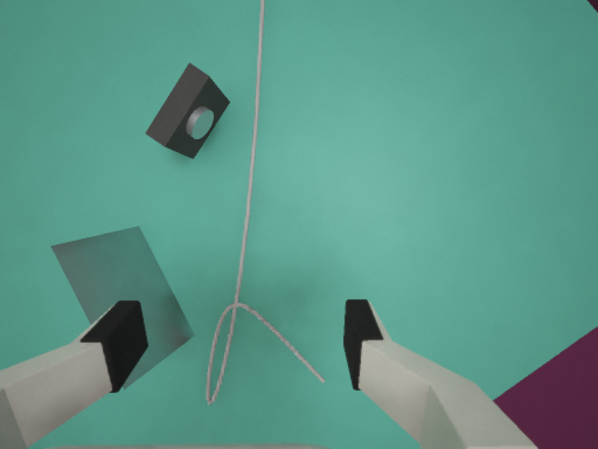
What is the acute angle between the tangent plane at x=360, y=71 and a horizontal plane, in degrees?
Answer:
0
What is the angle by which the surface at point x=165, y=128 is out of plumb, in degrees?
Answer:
90
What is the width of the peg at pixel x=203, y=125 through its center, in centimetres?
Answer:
3
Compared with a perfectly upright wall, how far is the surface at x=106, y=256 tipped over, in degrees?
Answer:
20
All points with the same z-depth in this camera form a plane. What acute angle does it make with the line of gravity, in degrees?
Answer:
85
